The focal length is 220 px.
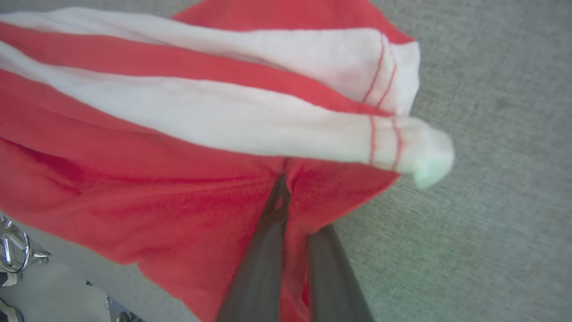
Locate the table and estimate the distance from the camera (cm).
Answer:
[492,223], 7.9 cm

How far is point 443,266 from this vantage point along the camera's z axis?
8.6cm

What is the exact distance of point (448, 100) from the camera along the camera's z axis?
3.04 inches

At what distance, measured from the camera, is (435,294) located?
0.089 metres

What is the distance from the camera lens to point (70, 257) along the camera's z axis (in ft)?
0.569

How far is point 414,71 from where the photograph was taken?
7.6 centimetres

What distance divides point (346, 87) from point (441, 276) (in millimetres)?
83

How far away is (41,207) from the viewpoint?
123 millimetres

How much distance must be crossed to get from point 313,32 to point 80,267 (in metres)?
0.243

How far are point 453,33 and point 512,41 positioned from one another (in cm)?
1.9

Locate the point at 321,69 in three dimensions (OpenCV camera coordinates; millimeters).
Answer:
(12, -32, 79)

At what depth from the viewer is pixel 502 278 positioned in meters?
0.081

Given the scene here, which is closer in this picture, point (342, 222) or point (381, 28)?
point (381, 28)

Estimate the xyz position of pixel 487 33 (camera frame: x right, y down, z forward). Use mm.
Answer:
(67, -42, 72)

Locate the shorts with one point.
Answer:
[134, 179]

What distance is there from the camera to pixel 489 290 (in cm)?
8.3

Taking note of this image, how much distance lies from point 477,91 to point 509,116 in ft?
0.045
